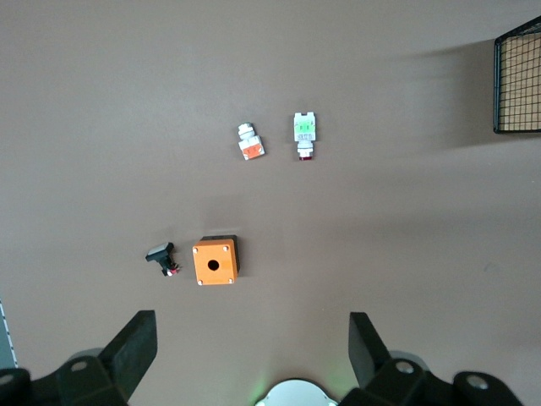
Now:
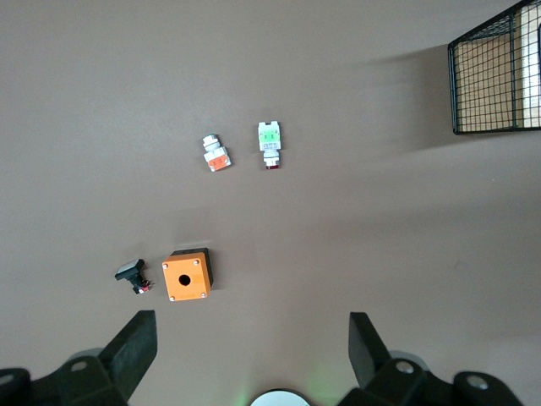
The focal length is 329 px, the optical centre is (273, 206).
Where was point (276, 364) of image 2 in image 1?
[297, 354]
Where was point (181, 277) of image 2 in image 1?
[210, 262]
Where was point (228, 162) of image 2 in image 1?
[262, 151]
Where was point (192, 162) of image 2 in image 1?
[226, 150]
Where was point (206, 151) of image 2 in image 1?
[241, 139]
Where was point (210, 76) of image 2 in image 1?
[248, 64]
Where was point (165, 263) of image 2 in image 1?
[195, 247]
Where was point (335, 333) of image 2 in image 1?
hidden
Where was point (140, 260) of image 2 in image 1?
[170, 244]
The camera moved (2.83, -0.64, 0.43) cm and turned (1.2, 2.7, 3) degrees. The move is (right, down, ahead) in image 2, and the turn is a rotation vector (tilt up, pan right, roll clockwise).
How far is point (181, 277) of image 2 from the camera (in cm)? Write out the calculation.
In image 1: (210, 262)
Lens distortion: small
With the camera's turn undone = (210, 262) rotated by (-1.2, -2.7, -3) degrees = (197, 273)
Shift in x = 197 − 181 = 16 px
Pixels from centre = 197 − 273 = -76 px
Depth = (focal length × move right − pixels from centre × move ahead) ÷ shift = (329 × 2.83 − (-76) × 0.43) ÷ 16 = (931.07 − (-32.68)) ÷ 16 = 963.75 ÷ 16 = 60.2 cm
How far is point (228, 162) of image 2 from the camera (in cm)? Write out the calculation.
In image 1: (262, 151)
Lens distortion: small
With the camera's turn undone = (262, 151) rotated by (-1.2, -2.7, -3) degrees = (244, 159)
Shift in x = 244 − 228 = 16 px
Pixels from centre = 244 − 273 = -29 px
Depth = (focal length × move right − pixels from centre × move ahead) ÷ shift = (329 × 2.83 − (-29) × 0.43) ÷ 16 = (931.07 − (-12.47)) ÷ 16 = 943.54 ÷ 16 = 59.0 cm
